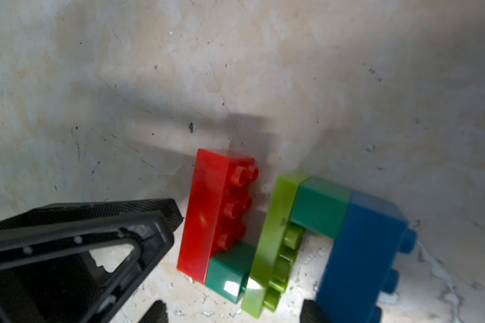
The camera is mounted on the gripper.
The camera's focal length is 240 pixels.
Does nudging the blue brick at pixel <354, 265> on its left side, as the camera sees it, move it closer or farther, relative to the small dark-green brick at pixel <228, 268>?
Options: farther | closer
farther
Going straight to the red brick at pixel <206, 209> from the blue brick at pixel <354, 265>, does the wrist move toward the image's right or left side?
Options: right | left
left
